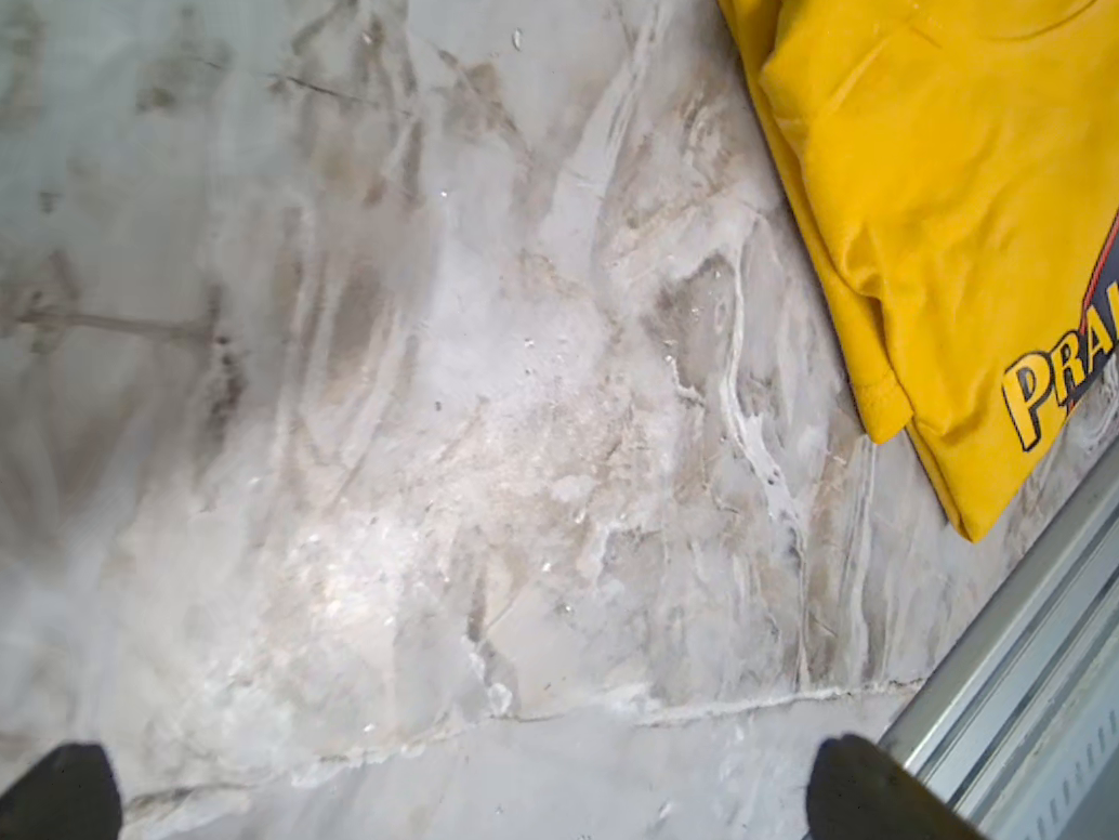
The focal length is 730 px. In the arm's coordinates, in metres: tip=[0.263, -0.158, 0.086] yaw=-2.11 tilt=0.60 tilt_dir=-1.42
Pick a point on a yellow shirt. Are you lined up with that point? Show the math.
Yellow shirt: pixel (1018, 82)
Going straight down, the gripper lands at: (318, 574)
Gap right in the picture ≈ 0.226 m
Gap up in the picture ≈ 0.118 m
Picture right, in the arm's axes = (cos(yaw), sin(yaw)) = (cos(-2.11), sin(-2.11)) = (-0.513, -0.858)
Picture up, in the arm's axes = (-sin(yaw), cos(yaw)) = (0.858, -0.513)
Move = gap right × picture right + gap up × picture up = 0.226 × (-0.513, -0.858) + 0.118 × (0.858, -0.513) = (-0.015, -0.254) m
Target = tip + move = (0.263, -0.158) + (-0.015, -0.254) = (0.248, -0.412) m
Distance to move = √((-0.015)² + (-0.254)²) = 0.254 m
Lined up (within 0.02 m)? 0.254 ≥ 0.02, so no
